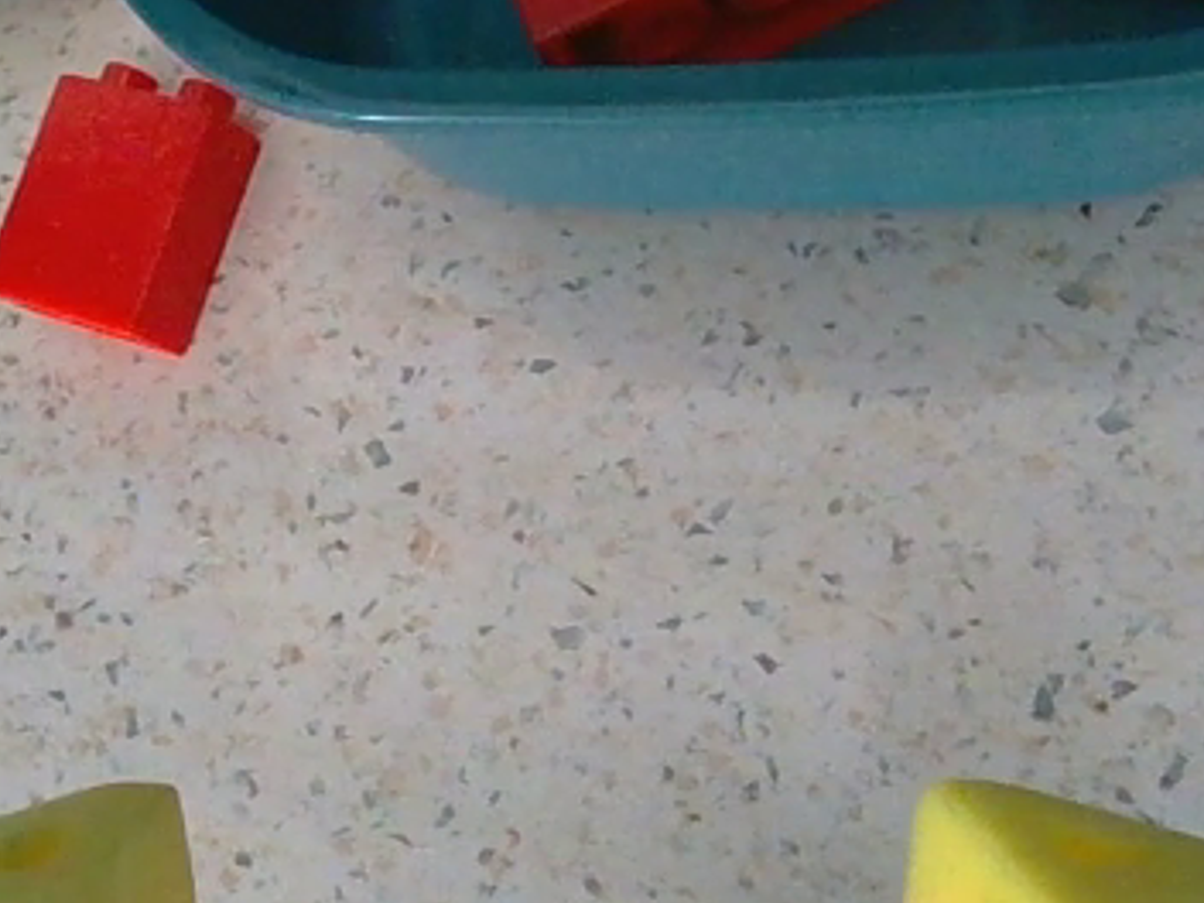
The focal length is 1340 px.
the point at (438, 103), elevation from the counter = 6.8 centimeters
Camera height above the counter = 18.4 centimeters
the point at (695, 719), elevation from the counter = 0.0 centimeters
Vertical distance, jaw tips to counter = 8.9 centimeters
